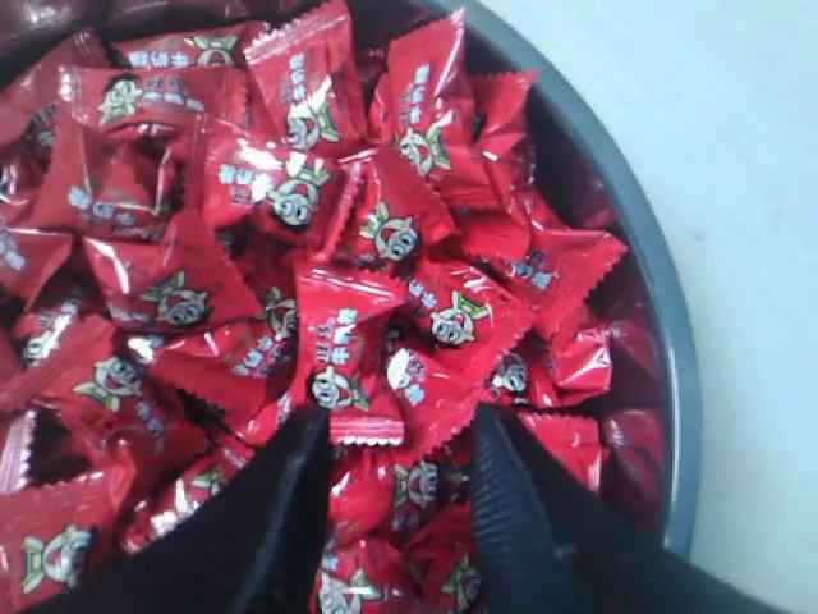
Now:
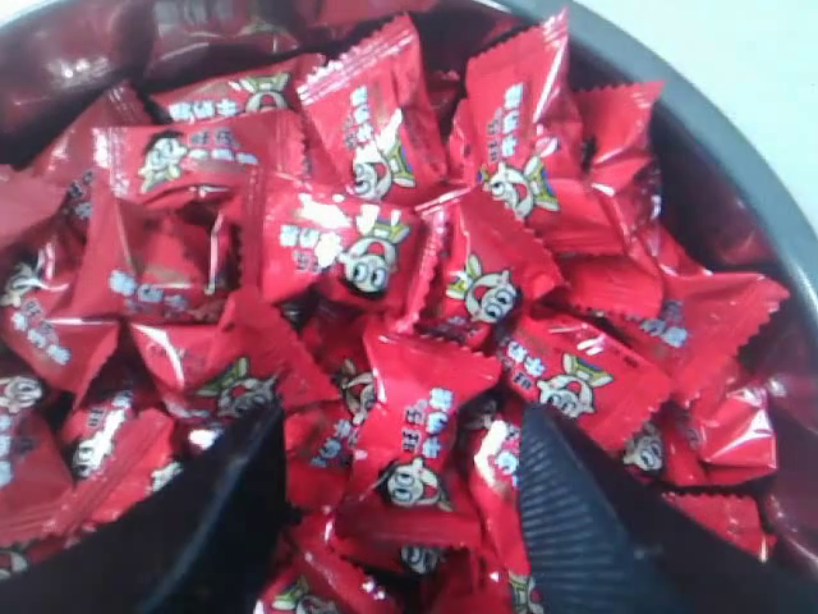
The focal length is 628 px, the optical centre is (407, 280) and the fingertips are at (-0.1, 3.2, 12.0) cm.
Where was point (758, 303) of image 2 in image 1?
[604, 256]
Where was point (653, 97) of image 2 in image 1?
[530, 83]
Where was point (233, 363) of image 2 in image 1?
[173, 275]
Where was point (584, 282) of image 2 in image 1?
[471, 231]
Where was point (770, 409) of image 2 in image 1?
[610, 345]
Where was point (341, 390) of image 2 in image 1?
[267, 311]
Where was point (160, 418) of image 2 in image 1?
[103, 323]
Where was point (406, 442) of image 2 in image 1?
[319, 353]
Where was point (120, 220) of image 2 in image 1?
[82, 144]
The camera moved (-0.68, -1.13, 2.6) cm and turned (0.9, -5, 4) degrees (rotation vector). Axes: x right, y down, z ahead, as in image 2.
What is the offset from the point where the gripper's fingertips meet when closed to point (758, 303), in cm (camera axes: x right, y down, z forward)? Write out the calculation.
Match in image 1: (604, 256)
Lens distortion: small
Without the rotation = (604, 256) rotated by (-0.9, 5, -4) degrees = (664, 249)
Parallax in x = 664 - 758 = -94 px
Pixels from centre = 664 - 407 = 257 px
Depth = (focal length * move right - pixels from centre * move ahead) / parallax = (628 * (-0.68) - 257 * 2.6) / (-94) = (-427.04 - 668.2) / (-94) = -1095.24 / (-94) = 11.7 cm
Right of the camera = (x - centre x) * depth / focal length = (758 - 407) * 11.7 / 628 = 6.5 cm
Down from the camera = (y - centre y) * depth / focal length = (303 - 280) * 11.7 / 628 = 0.4 cm
Offset = (right, down, depth) - fingertips = (6.5, 0.4, 11.7) - (-0.1, 3.2, 12.0) = (6.6, -2.8, -0.3) cm
If I closed now, would that point be between the fingertips? no
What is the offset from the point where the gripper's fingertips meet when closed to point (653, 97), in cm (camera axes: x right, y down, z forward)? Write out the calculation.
Match in image 1: (530, 83)
Lens distortion: small
Without the rotation = (530, 83) rotated by (-0.9, 5, -4) degrees = (573, 80)
Parallax in x = 573 - 653 = -80 px
Pixels from centre = 573 - 407 = 166 px
Depth = (focal length * move right - pixels from centre * move ahead) / parallax = (628 * (-0.68) - 166 * 2.6) / (-80) = (-427.04 - 431.6) / (-80) = -858.64 / (-80) = 10.7 cm
Right of the camera = (x - centre x) * depth / focal length = (653 - 407) * 10.7 / 628 = 4.2 cm
Down from the camera = (y - centre y) * depth / focal length = (97 - 280) * 10.7 / 628 = -3.1 cm
Offset = (right, down, depth) - fingertips = (4.2, -3.1, 10.7) - (-0.1, 3.2, 12.0) = (4.3, -6.3, -1.3) cm
If I closed now, would that point be between the fingertips? no
